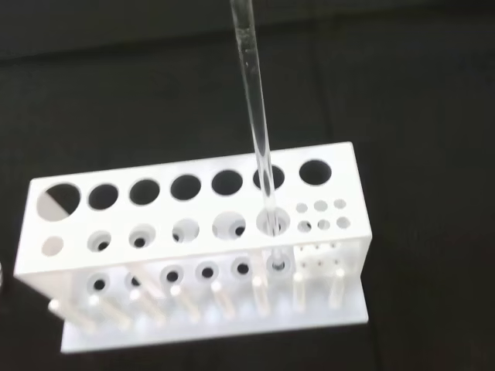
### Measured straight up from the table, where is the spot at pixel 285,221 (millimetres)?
Roughly 82 millimeters

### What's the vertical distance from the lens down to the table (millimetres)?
Roughly 360 millimeters

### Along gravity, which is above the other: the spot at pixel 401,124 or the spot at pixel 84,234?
The spot at pixel 84,234

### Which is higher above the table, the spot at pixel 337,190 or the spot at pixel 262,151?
The spot at pixel 262,151

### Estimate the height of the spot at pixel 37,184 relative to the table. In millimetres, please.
Roughly 85 millimeters

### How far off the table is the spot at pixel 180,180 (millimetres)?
Roughly 79 millimeters

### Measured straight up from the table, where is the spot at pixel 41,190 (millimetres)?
Roughly 85 millimeters

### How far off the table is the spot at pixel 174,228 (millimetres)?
Roughly 79 millimeters

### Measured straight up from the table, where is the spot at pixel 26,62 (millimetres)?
Roughly 0 millimeters

